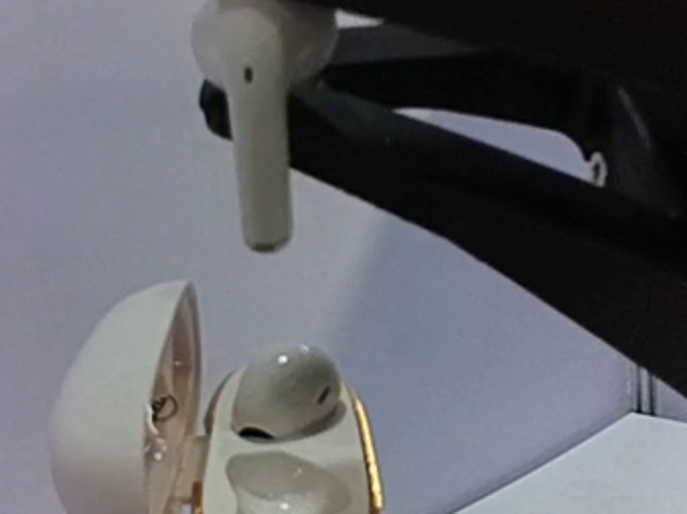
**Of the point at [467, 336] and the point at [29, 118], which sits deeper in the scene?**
point at [467, 336]

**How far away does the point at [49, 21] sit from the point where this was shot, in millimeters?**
521

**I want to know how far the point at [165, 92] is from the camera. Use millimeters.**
580

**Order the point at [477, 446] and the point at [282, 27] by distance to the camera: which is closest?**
point at [282, 27]

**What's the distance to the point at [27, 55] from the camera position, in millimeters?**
513

